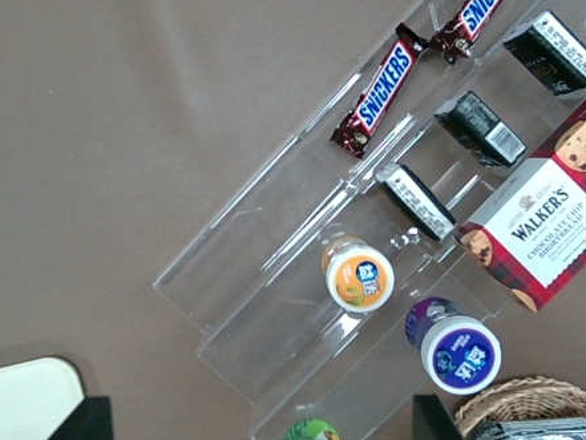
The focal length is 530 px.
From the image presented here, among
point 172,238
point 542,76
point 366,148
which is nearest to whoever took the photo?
point 542,76

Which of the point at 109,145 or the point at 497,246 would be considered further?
the point at 109,145

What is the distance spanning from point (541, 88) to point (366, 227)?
242mm

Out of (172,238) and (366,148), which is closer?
(366,148)

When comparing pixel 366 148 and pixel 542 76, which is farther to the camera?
pixel 366 148

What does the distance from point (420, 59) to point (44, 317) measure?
49.4 centimetres

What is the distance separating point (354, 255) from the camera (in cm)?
38.6

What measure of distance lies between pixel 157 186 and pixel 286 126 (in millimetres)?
155

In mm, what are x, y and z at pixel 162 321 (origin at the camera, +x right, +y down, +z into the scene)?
(-145, 112, 589)

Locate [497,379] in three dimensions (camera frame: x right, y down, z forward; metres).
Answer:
(0.231, 0.180, 0.594)

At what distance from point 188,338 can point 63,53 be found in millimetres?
333

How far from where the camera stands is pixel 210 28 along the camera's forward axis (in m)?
0.562

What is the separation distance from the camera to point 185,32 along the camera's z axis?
56.3 cm

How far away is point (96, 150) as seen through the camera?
0.571 m

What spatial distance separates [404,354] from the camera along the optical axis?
0.577 meters

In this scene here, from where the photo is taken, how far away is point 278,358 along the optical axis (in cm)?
58.5

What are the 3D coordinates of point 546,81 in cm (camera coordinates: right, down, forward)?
(23.5, -12.8, 48.6)

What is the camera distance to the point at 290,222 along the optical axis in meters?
0.580

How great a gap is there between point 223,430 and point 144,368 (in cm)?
11.4

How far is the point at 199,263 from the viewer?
0.581 meters

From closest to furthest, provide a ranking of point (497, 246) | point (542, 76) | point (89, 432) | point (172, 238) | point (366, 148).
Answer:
1. point (89, 432)
2. point (497, 246)
3. point (542, 76)
4. point (366, 148)
5. point (172, 238)

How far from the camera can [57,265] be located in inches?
22.88

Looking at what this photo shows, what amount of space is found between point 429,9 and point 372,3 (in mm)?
61
